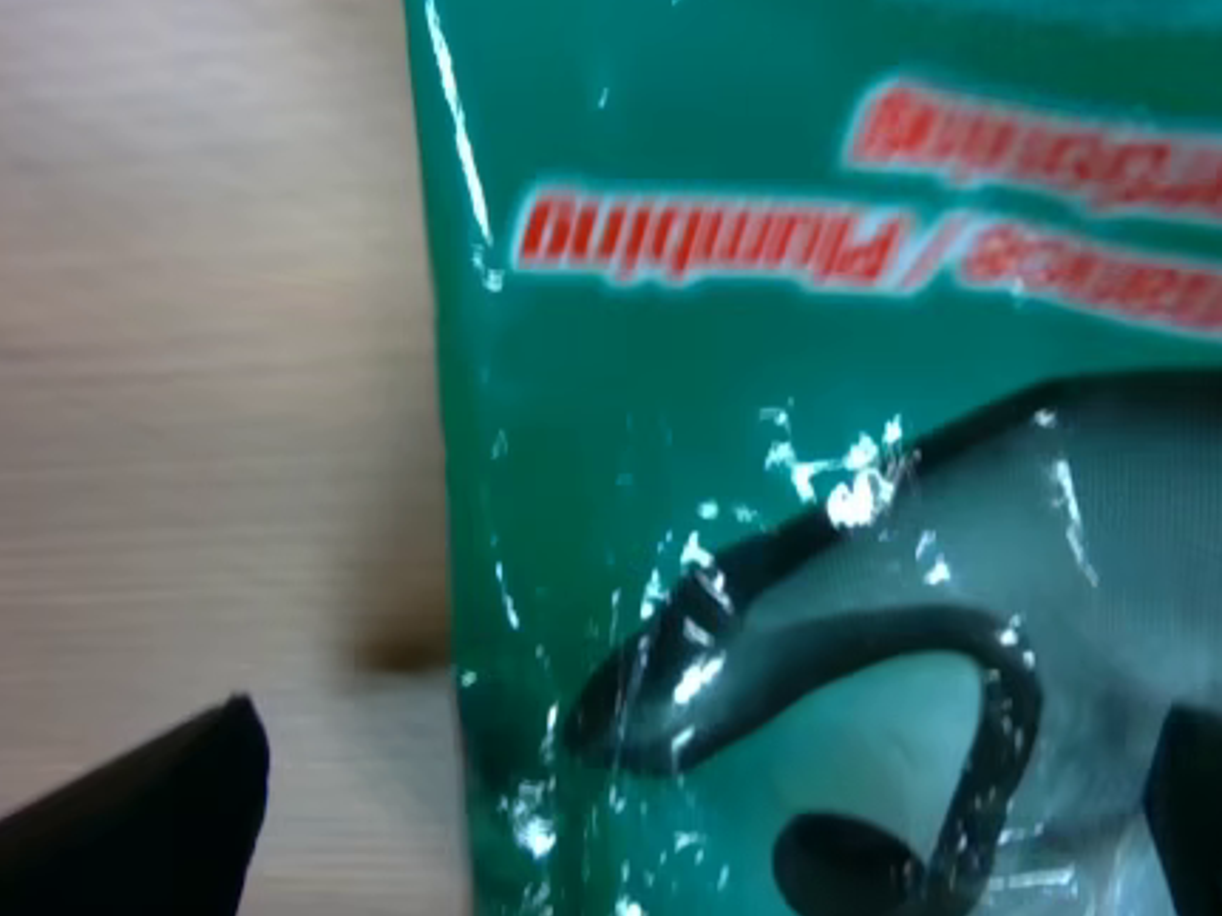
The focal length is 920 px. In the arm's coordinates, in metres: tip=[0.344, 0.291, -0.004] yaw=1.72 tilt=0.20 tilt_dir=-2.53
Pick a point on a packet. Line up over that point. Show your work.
Packet: pixel (1030, 242)
Spot straight below the gripper: (714, 705)
Offset right in the picture ≈ 0.031 m
Offset up in the picture ≈ 0.051 m
Picture right, in the arm's axes = (cos(yaw), sin(yaw)) = (cos(1.72), sin(1.72)) = (-0.149, 0.989)
Picture up, in the arm's axes = (-sin(yaw), cos(yaw)) = (-0.989, -0.149)
Move = offset right × picture right + offset up × picture up = 0.031 × (-0.149, 0.989) + 0.051 × (-0.989, -0.149) = (-0.055, 0.023) m
New position = tip + move = (0.344, 0.291) + (-0.055, 0.023) = (0.289, 0.314) m
Distance to move = √((-0.055)² + 0.023²) = 0.060 m
Lined up before the move (within 0.02 m)? 0.060 ≥ 0.02, so no
